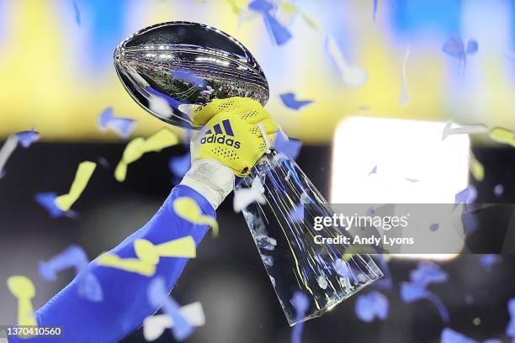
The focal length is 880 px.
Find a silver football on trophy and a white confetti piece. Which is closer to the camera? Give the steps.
Silver football on trophy: pixel (187, 67), depth: about 141.1 cm
White confetti piece: pixel (248, 196), depth: about 155.6 cm
Comparison: 141.1 < 155.6
Closer: silver football on trophy
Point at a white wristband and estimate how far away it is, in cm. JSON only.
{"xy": [209, 180], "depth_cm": 132.8}
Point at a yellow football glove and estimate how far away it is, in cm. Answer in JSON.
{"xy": [233, 133], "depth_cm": 134.3}
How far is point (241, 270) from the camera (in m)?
1.707
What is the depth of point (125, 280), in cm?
126.6
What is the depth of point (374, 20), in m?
1.800
